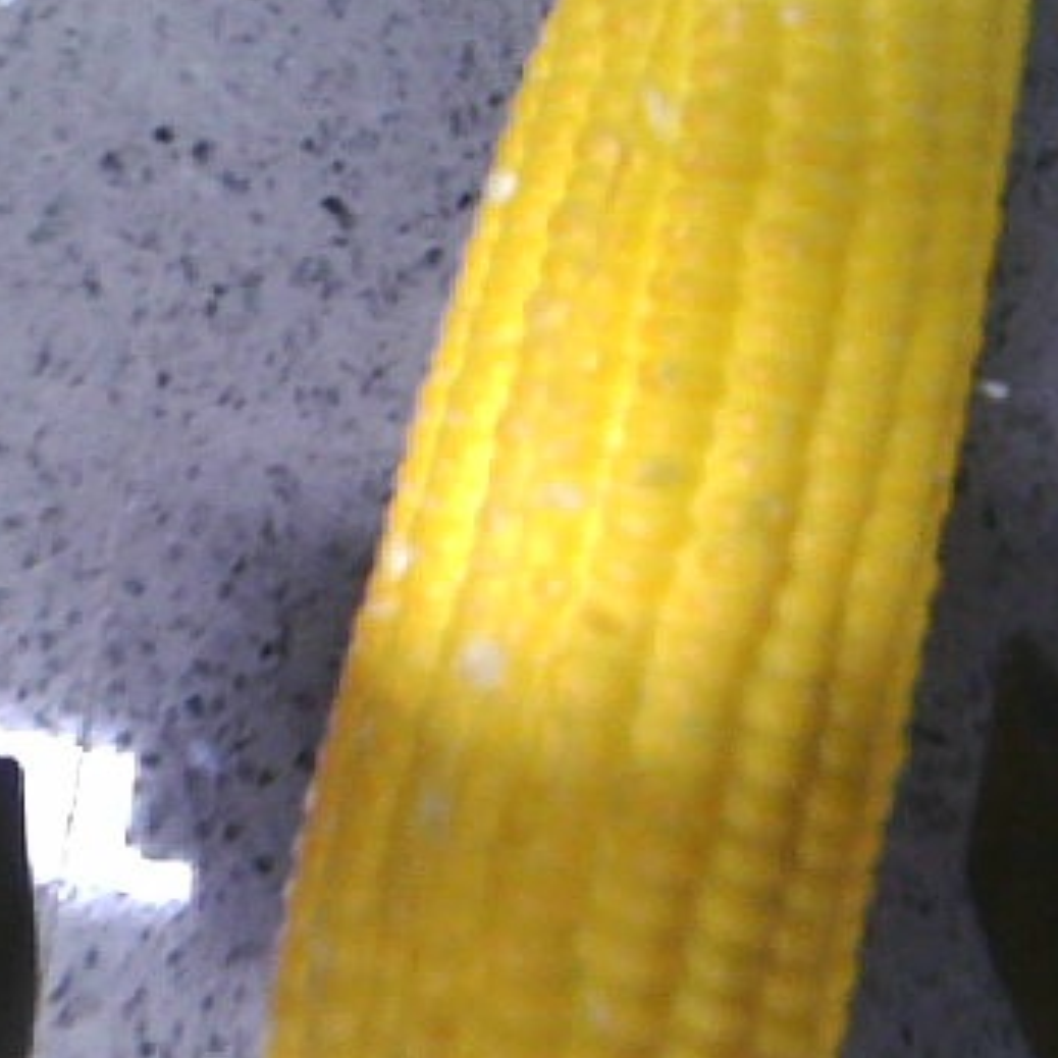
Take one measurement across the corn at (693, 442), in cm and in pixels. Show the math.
Physical size: about 4.8 cm
Edges: (426, 385), (946, 496)
Size in pixels = sqrt((946 - 426)^2 + (496 - 385)^2) = 532 px
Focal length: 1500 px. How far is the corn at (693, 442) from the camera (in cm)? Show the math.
Depth = focal length * physical size / size in pixels = 1500 * 4.8 / 532 = 13.5 cm
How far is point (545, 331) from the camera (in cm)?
13.1
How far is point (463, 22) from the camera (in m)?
0.174
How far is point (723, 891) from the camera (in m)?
0.122
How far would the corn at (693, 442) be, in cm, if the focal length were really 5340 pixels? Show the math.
Depth = focal length * physical size / size in pixels = 5340 * 4.8 / 532 = 48.2 cm
